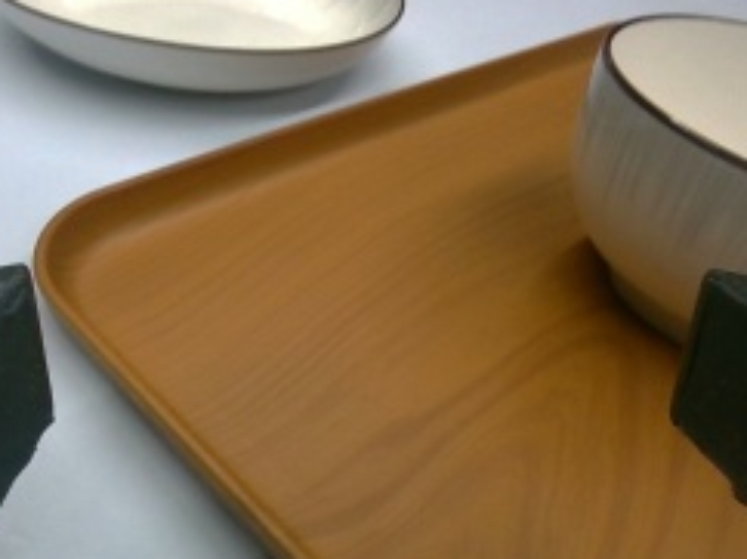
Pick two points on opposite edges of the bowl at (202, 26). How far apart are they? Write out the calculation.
True span ~ 14.9 cm
Edges: (16, 26), (393, 26)
Apparent span = 393 - 16 = 377 px
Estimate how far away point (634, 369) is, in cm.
18.1
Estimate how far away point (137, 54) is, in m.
0.228
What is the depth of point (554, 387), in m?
0.171
